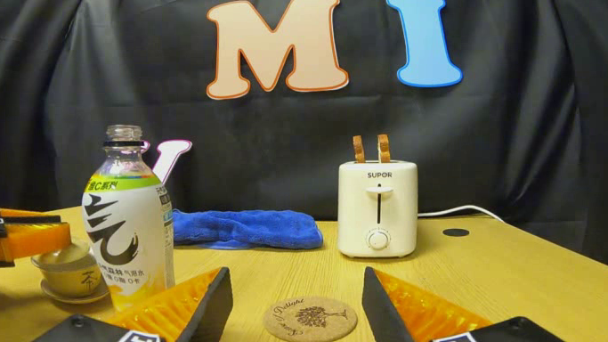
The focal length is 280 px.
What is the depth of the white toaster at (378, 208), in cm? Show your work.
Actual size ~ 11.7 cm
Edges: (338, 208), (417, 208)
Apparent size = 417 - 338 = 79 px
Distance from the camera = focal length * actual size / apparent size = 280 * 11.7 / 79 = 41.5 cm
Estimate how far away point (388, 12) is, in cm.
61.5
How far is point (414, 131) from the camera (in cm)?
60.6
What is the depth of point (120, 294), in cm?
13.3
